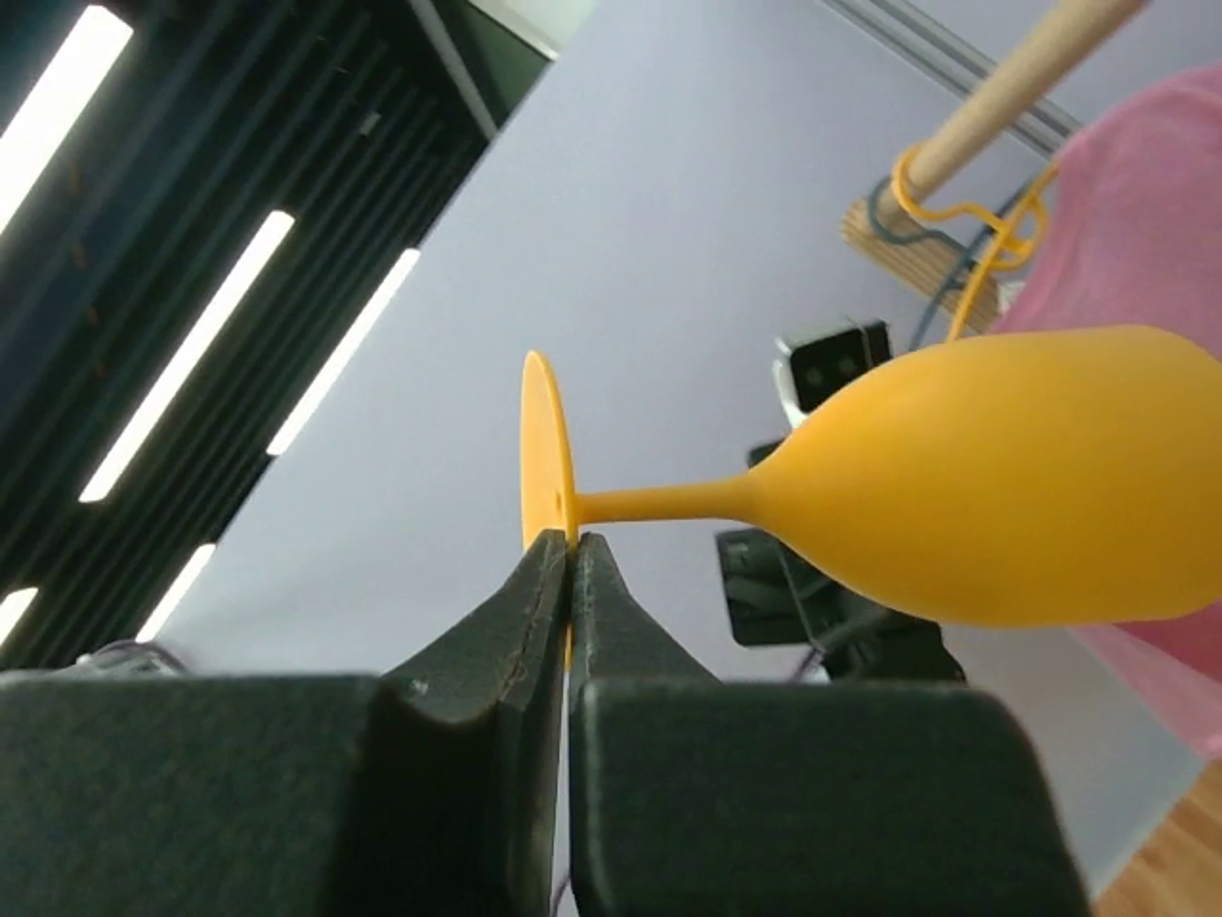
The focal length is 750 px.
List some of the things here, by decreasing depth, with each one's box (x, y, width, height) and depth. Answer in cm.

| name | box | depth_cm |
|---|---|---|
| yellow cord | [890, 145, 166, 197] | 52.8 |
| pink cloth | [993, 65, 229, 692] | 52.0 |
| wooden brush | [842, 0, 304, 331] | 32.3 |

